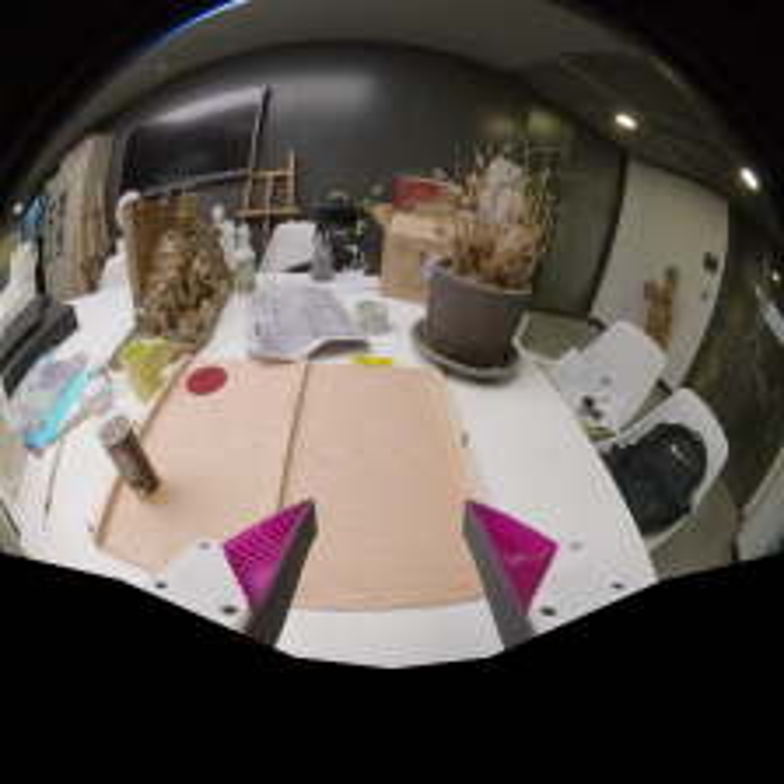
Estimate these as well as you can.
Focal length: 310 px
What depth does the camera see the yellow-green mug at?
41.8 centimeters.
